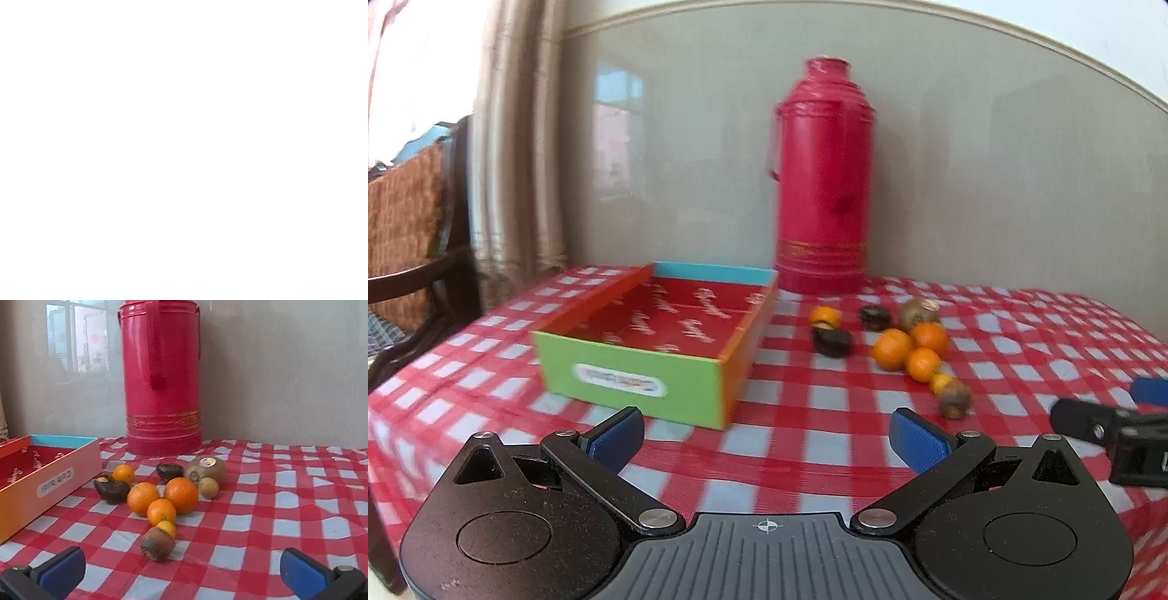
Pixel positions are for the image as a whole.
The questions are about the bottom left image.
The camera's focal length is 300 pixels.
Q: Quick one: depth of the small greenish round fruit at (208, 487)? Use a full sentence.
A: The camera depth at the small greenish round fruit at (208, 487) is 14.7 inches.
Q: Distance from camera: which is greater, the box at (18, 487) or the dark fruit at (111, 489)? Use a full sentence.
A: For the box at (18, 487) versus the dark fruit at (111, 489), the deeper object is the dark fruit.
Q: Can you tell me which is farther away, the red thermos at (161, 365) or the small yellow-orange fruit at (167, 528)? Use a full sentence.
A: Between the red thermos at (161, 365) and the small yellow-orange fruit at (167, 528), the one lying at greater depth is the red thermos.
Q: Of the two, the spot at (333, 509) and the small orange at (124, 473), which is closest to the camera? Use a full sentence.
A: Of the spot at (333, 509) and the small orange at (124, 473), the lower depth value goes to the spot at (333, 509).
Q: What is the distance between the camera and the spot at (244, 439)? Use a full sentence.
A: From the look of it, the spot at (244, 439) is 24.7 inches from the camera.
